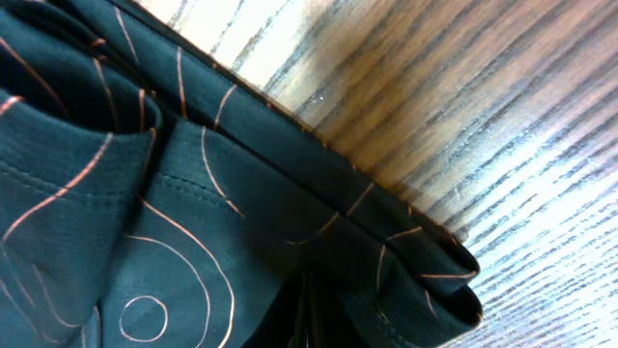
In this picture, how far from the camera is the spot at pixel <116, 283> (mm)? 110 mm.
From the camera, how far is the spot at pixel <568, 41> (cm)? 6.0 cm.
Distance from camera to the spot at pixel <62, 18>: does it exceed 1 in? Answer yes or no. Yes.
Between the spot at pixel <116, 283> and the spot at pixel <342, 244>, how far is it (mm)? 83 mm.
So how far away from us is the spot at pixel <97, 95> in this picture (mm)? 75 mm.
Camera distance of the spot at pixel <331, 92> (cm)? 7.2 cm.
